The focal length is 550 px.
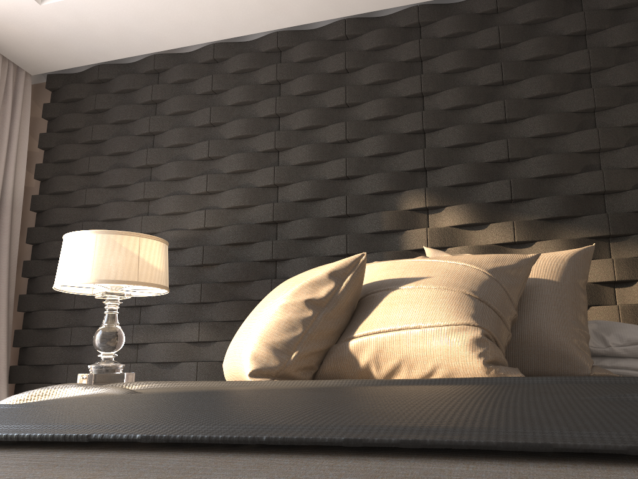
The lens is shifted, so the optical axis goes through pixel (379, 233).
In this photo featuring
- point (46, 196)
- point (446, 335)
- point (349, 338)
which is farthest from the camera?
point (46, 196)

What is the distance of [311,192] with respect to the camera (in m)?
2.79

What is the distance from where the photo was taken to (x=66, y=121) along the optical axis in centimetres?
334

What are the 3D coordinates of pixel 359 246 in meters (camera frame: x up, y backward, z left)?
(-0.06, -2.68, 0.10)

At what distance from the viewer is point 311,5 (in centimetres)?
287

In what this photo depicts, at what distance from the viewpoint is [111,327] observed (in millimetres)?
2357

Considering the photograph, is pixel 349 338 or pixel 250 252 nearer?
pixel 349 338

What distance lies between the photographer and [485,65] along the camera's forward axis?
2.72 m

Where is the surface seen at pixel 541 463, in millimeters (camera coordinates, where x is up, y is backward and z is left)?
(-219, -522, -154)

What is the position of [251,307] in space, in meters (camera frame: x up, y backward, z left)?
(-0.37, -2.77, 0.65)

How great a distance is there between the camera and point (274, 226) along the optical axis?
2.86 m

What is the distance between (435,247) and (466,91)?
2.57 ft

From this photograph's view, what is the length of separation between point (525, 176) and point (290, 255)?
3.98 feet

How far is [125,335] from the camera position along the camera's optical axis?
9.58 ft

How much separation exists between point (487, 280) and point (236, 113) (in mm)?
2020

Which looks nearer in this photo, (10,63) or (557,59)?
(557,59)

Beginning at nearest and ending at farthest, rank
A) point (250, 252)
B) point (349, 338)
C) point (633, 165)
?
point (349, 338) < point (633, 165) < point (250, 252)

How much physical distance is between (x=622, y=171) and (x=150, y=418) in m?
2.25

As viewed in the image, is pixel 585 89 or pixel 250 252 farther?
pixel 250 252

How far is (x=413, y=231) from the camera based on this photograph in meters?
2.62

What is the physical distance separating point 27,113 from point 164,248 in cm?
179

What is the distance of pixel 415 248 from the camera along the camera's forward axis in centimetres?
260

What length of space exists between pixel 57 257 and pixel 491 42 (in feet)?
8.78
